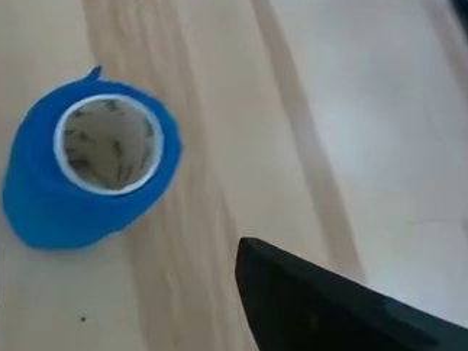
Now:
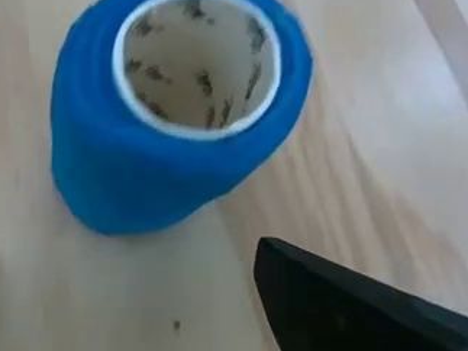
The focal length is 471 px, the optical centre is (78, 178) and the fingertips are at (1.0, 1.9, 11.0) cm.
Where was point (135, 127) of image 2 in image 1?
[65, 184]
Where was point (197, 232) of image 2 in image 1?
[102, 251]
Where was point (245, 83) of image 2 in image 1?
[140, 157]
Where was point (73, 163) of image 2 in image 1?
[20, 198]
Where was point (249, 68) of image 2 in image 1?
[143, 148]
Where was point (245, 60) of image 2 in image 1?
[141, 141]
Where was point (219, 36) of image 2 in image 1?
[126, 123]
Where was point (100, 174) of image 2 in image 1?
[39, 209]
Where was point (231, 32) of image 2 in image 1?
[133, 122]
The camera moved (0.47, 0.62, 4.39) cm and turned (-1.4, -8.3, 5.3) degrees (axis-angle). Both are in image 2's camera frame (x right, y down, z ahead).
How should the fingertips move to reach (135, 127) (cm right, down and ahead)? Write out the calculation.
Same point in image 1: (65, 184)
Lens distortion: small
Corrected for the turn = (65, 184) rotated by (1.4, 8.3, -5.3) degrees = (133, 170)
Shift in y = 170 - 127 = 43 px
Pixels from centre = 170 - 178 = -8 px
Depth = (focal length · move down - pixels from centre · move ahead) / shift = (471 · 0.62 - (-8) · 4.39) / 43 = (292.02 - (-35.12)) / 43 = 327.14 / 43 = 7.6 cm
Right of the camera = (x - centre x) · depth / focal length = (135 - 78) · 7.6 / 471 = 0.9 cm
Down from the camera = (y - centre y) · depth / focal length = (127 - 178) · 7.6 / 471 = -0.8 cm
From the fingertips = (right, down, depth) - fingertips = (0.9, -0.8, 7.6) - (1.0, 1.9, 11.0) = (-0.1, -2.7, -3.4) cm
Between the fingers? no
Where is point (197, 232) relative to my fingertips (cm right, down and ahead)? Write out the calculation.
Same point in image 1: (102, 251)
Lens distortion: small, but the parallax is too slight for a reliable depth
Depth ≈ 12.9 cm
Right of the camera = (x - centre x) · depth / focal length = (197 - 78) · 12.9 / 471 = 3.3 cm
Down from the camera = (y - centre y) · depth / focal length = (232 - 178) · 12.9 / 471 = 1.5 cm
From the fingertips = (right, down, depth) - fingertips = (3.3, 1.5, 12.9) - (1.0, 1.9, 11.0) = (2.3, -0.4, 1.9) cm
Between the fingers? no
